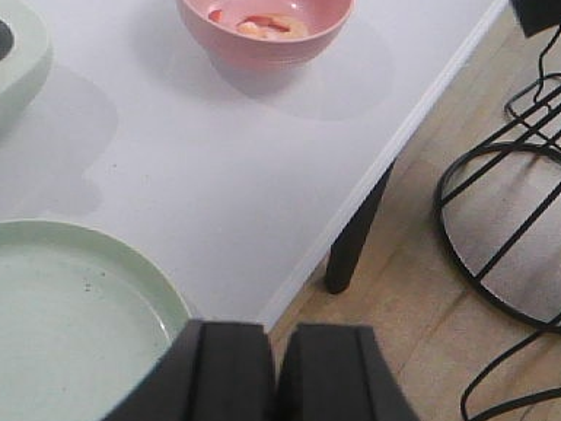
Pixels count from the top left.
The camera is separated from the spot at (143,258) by 40.9cm.
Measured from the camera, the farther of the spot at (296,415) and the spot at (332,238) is the spot at (332,238).
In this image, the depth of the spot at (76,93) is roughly 50.4cm.
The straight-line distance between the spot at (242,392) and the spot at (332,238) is 38.0cm.
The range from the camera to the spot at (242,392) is 9.3cm.
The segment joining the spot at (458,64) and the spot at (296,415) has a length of 54.1cm.
